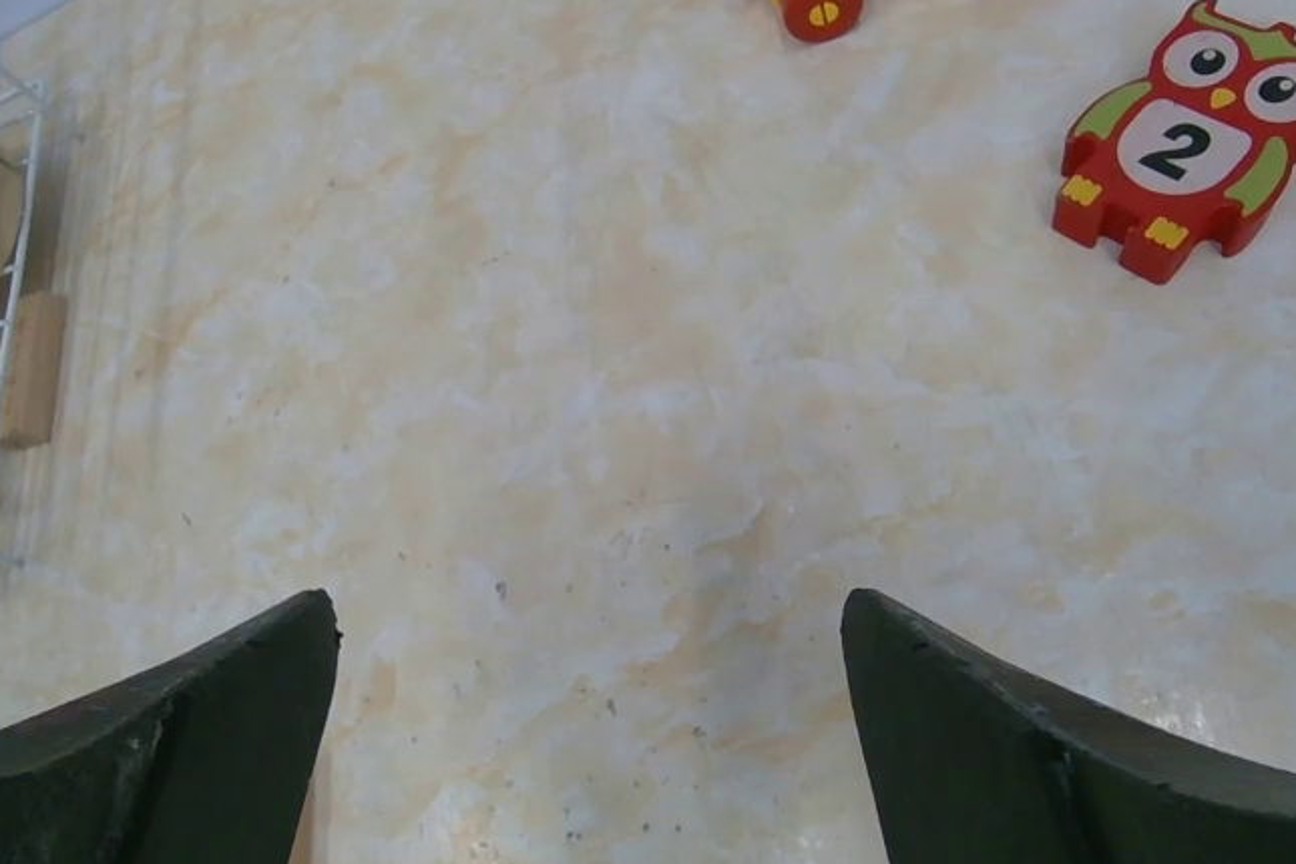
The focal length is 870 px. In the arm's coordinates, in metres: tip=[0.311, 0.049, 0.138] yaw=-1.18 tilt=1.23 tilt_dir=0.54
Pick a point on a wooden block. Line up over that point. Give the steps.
Wooden block: at (31, 372)
Spot straight below the gripper: (761, 680)
Gap right in the picture ≈ -0.340 m
Gap up in the picture ≈ 0.156 m
Picture right, in the arm's axes = (cos(yaw), sin(yaw)) = (cos(-1.18), sin(-1.18)) = (0.381, -0.925)
Picture up, in the arm's axes = (-sin(yaw), cos(yaw)) = (0.925, 0.381)
Move = gap right · picture right + gap up · picture up = -0.340 · (0.381, -0.925) + 0.156 · (0.925, 0.381) = (0.015, 0.374) m
Goal = tip + move = (0.311, 0.049) + (0.015, 0.374) = (0.326, 0.423) m
Distance to move = √(0.015² + 0.374²) = 0.374 m
Lined up before the move (within 0.02 m)? 0.374 ≥ 0.02, so no
